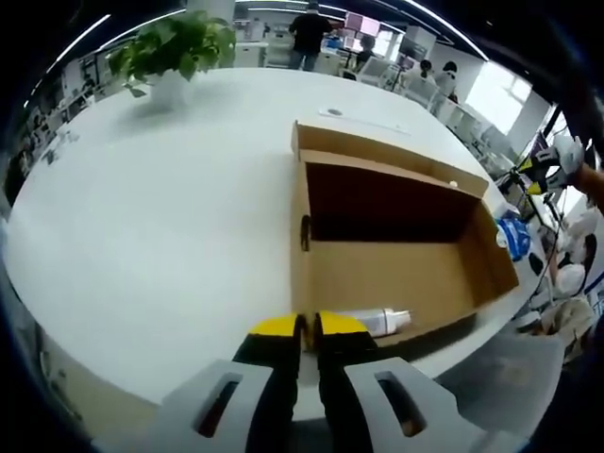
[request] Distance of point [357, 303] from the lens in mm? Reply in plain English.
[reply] It's 188 mm away.
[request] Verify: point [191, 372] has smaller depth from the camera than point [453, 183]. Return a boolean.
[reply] true
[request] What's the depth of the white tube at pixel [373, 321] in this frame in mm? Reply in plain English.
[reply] Depth: 158 mm.
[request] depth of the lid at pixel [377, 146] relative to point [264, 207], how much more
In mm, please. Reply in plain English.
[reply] Close to 67 mm.
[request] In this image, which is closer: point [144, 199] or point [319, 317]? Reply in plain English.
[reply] The nearer one is point [319, 317].
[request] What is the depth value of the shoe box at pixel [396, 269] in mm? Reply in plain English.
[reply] 220 mm from the camera.
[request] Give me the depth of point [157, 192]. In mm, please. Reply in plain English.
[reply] I'd estimate 231 mm.
